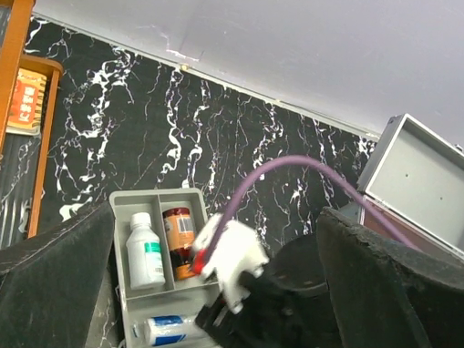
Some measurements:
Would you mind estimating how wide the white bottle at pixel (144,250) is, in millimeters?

42 millimeters

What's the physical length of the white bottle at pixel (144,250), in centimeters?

10.4 centimeters

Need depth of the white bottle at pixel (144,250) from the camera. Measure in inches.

18.6 inches

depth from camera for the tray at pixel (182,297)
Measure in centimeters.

51.2 centimeters

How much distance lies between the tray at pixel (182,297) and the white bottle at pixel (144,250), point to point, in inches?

3.8 inches

